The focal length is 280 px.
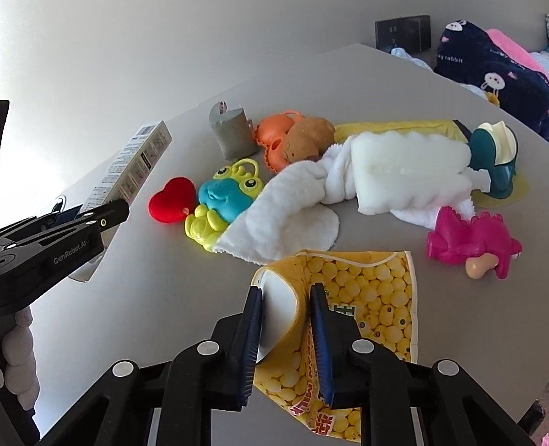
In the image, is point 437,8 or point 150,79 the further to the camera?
point 437,8

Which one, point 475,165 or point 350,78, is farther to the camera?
point 350,78

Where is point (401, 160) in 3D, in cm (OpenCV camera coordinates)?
(7.7, -3.9, 15.6)

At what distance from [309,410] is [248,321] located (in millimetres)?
53

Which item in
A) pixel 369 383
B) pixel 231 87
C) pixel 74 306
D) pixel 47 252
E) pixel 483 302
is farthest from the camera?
pixel 231 87

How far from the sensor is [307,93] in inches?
13.07

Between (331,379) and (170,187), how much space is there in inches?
8.62

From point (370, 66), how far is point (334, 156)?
0.843ft

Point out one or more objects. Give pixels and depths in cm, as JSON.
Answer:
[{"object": "plush red heart", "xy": [171, 199], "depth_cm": 23.4}, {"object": "hard pink dinosaur toy", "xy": [474, 244], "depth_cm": 13.7}]

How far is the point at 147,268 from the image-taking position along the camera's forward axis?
0.736 feet

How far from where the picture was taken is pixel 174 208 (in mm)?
232

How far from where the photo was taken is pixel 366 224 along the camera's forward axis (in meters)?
0.202

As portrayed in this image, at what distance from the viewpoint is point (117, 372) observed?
62mm

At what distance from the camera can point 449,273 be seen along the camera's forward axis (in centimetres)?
16.4

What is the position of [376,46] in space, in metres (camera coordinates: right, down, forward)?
(0.194, -0.343, 0.440)

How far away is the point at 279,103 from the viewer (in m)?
0.330

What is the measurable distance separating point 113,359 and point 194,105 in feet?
1.142

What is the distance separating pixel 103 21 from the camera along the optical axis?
0.236m
